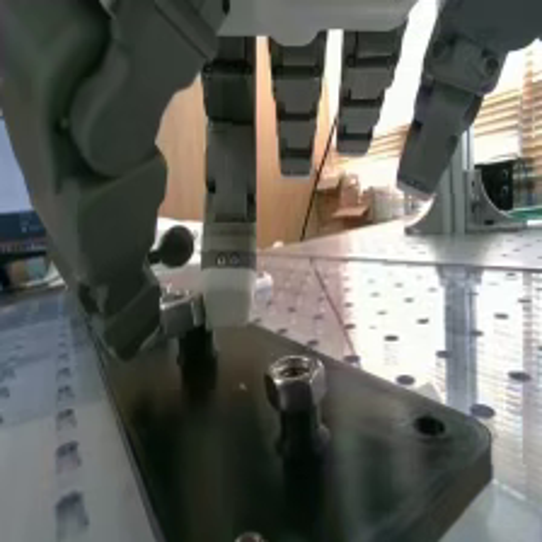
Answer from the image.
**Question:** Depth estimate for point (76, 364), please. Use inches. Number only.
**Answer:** 6.8

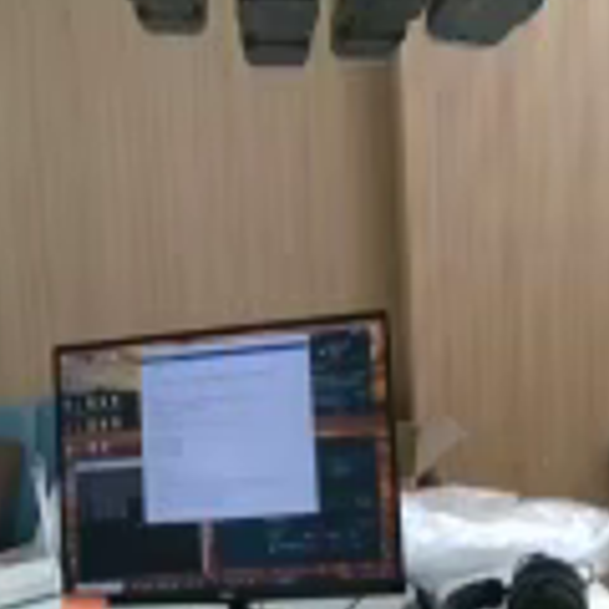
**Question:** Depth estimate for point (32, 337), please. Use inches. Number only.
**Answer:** 103.3

